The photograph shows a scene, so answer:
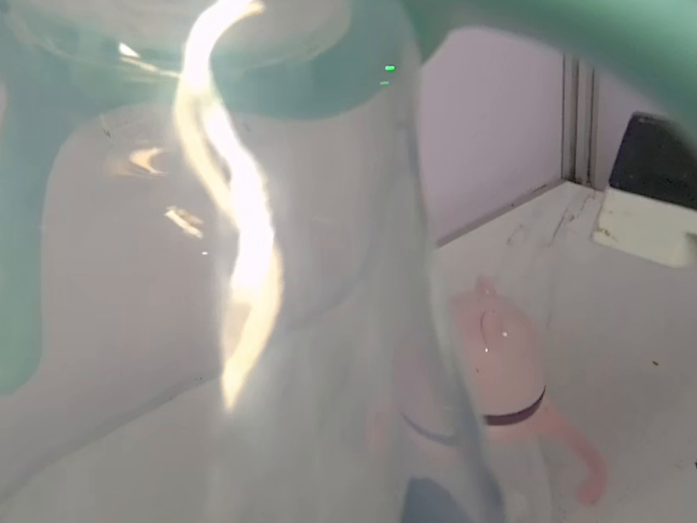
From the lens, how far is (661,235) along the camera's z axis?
22.9cm

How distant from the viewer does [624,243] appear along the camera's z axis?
23.5 centimetres

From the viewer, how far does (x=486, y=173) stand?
0.861 meters

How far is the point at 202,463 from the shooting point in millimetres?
198

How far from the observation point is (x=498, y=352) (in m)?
0.392

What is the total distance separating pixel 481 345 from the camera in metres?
0.393

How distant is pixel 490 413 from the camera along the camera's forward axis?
402 millimetres
